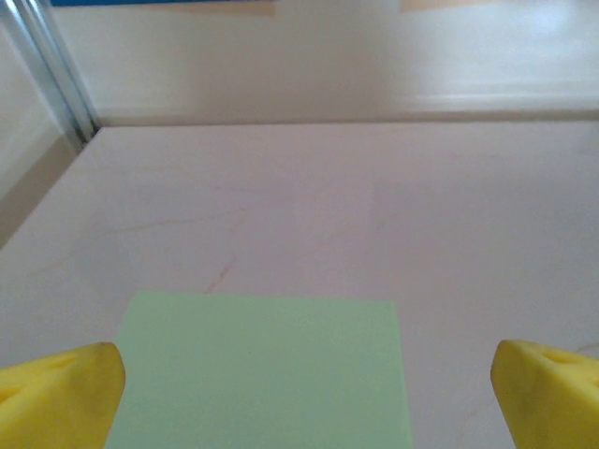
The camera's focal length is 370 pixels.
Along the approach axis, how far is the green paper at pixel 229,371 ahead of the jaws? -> around 0.101 m
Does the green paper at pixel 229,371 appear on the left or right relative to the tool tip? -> left
